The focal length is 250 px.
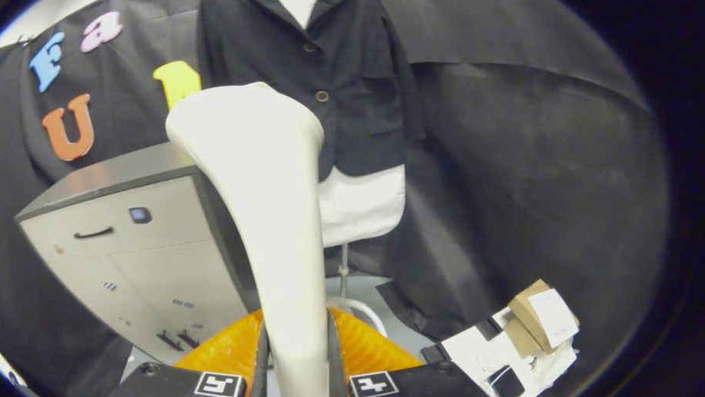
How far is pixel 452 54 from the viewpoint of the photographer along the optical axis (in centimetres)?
57.9

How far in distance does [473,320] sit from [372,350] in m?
1.096

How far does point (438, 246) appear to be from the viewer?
3.374 feet

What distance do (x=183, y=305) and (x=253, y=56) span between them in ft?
2.109

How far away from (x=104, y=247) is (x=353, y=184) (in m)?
0.549

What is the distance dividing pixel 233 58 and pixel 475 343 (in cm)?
93.4

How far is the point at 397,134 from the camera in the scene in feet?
1.748

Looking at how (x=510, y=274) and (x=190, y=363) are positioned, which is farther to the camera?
(x=510, y=274)

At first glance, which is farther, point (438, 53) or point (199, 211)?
point (438, 53)

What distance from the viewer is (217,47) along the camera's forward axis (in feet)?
1.117

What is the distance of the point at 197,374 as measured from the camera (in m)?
0.050

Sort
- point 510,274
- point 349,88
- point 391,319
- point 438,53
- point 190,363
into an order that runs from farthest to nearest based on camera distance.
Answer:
point 391,319, point 510,274, point 438,53, point 349,88, point 190,363

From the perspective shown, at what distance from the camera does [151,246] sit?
0.342 meters

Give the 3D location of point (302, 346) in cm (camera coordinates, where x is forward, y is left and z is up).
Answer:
(9.7, 2.0, -8.0)

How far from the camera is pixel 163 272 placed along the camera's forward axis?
37.8cm

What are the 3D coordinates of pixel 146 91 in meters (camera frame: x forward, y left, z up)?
(0.589, 0.710, 0.475)

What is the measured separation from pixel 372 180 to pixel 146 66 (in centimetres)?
92.4

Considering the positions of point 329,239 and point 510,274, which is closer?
point 329,239

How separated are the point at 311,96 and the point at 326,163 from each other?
155 mm

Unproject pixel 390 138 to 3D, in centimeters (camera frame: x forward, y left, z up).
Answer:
(52.7, -8.5, 14.9)

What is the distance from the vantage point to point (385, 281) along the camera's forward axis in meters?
1.420

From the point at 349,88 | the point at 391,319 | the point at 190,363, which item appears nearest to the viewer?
the point at 190,363

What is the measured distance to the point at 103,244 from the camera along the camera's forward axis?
0.951 ft
